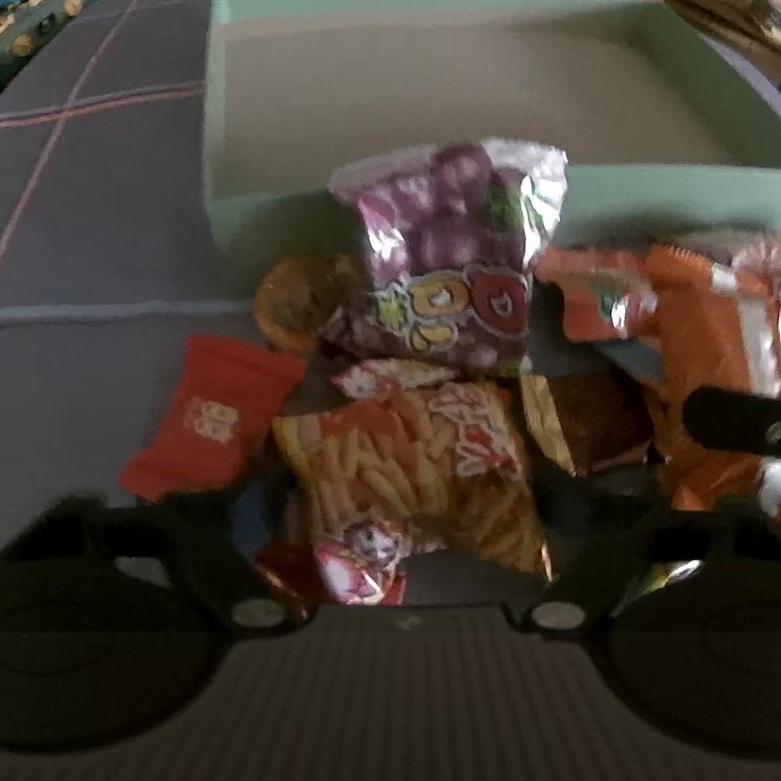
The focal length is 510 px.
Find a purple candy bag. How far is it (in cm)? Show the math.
Pixel: (461, 222)
Endpoints: (424, 358), (453, 145)
Size in the image = √((453 − 424)² + (358 − 145)²) = 215 px
True size ≈ 7.6 cm
Distance = focal length × true size ÷ size in the image = 510 × 7.6 ÷ 215 = 18.0 cm
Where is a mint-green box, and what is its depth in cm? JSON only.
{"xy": [331, 66], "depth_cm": 29.9}
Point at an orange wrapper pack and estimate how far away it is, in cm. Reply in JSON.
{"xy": [400, 472], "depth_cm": 13.5}
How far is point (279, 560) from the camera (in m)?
0.146
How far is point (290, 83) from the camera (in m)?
0.286
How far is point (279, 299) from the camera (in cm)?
19.8
